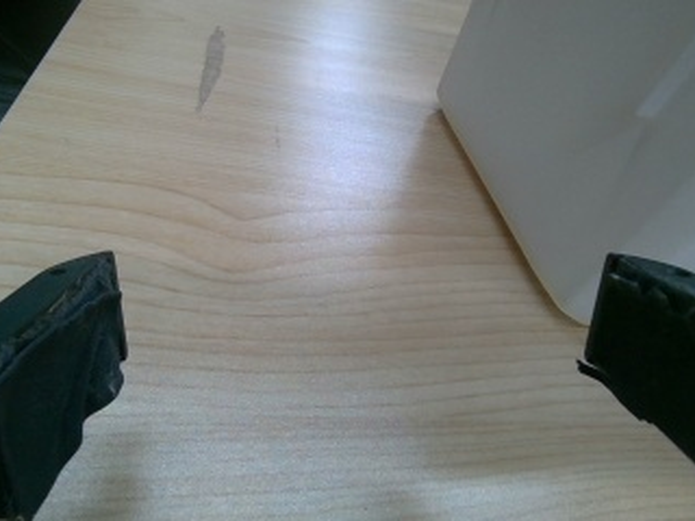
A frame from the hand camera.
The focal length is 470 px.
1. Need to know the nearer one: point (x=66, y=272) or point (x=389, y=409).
point (x=66, y=272)
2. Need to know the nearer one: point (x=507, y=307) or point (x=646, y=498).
point (x=646, y=498)
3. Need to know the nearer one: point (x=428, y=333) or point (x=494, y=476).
point (x=494, y=476)
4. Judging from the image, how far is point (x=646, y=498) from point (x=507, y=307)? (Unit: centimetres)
6.5 centimeters
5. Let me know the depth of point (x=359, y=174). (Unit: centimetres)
20.1 centimeters
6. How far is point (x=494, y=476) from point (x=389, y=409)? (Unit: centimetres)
3.1 centimeters
